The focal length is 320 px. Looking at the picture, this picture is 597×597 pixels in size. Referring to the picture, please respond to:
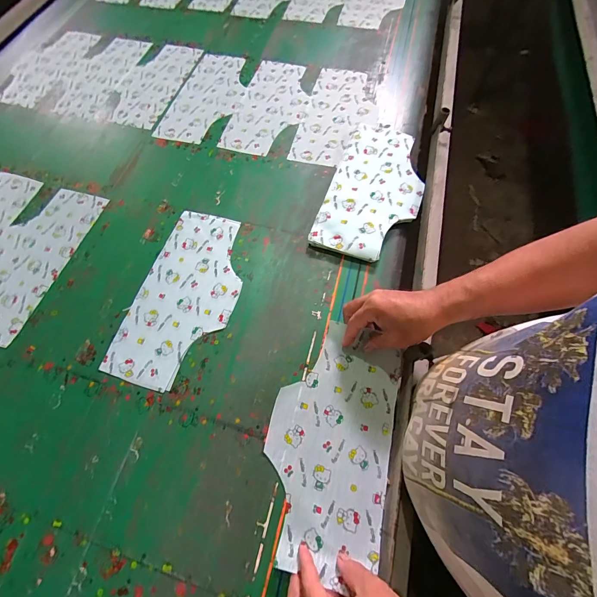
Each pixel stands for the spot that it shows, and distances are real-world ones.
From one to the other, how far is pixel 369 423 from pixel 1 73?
1329 mm

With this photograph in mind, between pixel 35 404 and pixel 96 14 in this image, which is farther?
pixel 96 14

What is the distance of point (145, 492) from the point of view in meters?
0.446

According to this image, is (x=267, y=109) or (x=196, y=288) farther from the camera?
(x=267, y=109)

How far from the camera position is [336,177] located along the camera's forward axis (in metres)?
0.654

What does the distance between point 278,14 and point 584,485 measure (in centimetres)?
127.0

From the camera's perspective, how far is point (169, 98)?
2.637ft

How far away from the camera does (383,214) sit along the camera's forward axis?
611 mm

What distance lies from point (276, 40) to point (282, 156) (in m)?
0.476

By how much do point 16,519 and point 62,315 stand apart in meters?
0.296

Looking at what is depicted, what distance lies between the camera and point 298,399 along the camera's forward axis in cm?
49.1

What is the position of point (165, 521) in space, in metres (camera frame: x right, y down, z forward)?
(-0.175, 0.290, 0.430)

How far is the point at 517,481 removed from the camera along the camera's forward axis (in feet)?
0.861

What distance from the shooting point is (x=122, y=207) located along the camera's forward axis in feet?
2.149

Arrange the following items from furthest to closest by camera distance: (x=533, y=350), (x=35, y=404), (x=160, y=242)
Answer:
(x=160, y=242), (x=35, y=404), (x=533, y=350)

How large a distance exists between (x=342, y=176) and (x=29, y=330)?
0.640m

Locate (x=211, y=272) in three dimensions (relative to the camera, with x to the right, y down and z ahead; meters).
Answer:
(-0.158, -0.048, 0.581)

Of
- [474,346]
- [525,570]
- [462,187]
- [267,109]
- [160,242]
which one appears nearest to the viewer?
[525,570]

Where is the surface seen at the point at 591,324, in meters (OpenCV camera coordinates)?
(0.224, 0.019, 0.258)

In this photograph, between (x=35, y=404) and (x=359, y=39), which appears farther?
(x=359, y=39)

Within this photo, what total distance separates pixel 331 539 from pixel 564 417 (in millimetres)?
316

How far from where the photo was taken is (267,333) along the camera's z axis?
0.531 metres

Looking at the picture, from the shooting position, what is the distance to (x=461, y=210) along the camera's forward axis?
5.953 ft
